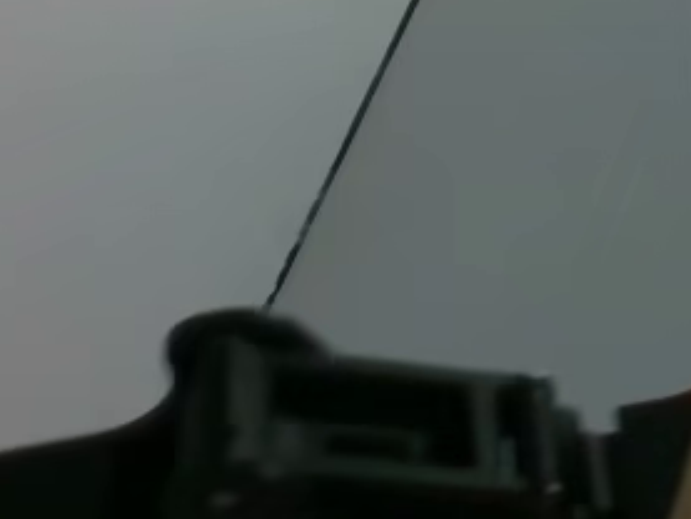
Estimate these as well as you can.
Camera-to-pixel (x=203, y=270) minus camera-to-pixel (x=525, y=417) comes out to 27.2in.
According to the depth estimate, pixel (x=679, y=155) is 28.8in from the camera.
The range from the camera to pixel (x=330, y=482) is 7.4in.
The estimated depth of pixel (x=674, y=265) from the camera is 27.2in.
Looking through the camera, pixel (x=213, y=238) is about 35.1in away.
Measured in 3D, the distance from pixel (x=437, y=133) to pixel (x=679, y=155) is 7.6in.
